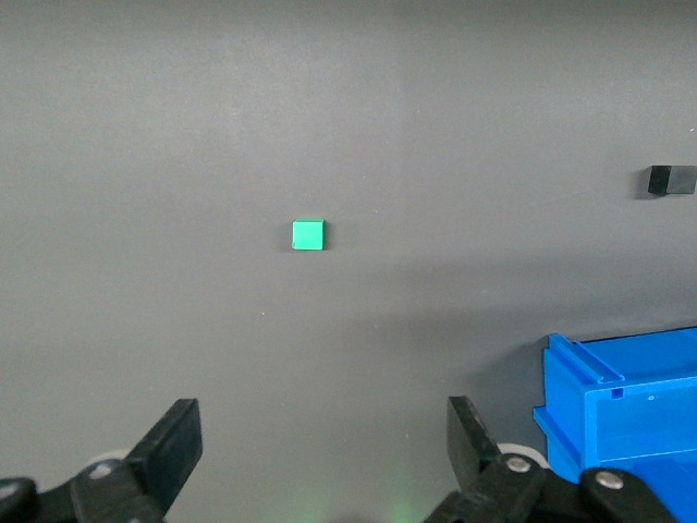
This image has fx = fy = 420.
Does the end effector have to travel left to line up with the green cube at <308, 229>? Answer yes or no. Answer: Yes
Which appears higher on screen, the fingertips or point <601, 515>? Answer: The fingertips
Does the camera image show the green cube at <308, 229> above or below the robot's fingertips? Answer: Above
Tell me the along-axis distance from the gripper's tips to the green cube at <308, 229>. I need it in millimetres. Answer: 380
